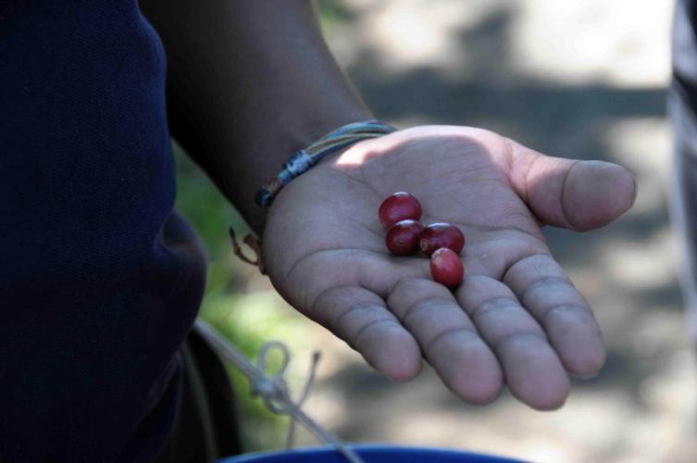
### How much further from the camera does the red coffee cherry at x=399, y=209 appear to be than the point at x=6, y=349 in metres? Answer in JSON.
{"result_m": 0.095}

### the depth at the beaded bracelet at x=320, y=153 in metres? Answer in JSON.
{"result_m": 0.645}

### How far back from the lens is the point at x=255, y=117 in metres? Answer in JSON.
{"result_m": 0.655}

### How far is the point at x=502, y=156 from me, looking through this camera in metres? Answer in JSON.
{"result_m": 0.613}

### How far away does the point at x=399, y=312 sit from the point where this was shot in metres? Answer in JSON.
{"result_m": 0.547}

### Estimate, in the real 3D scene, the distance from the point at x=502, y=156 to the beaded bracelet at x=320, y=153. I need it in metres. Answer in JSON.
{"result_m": 0.077}

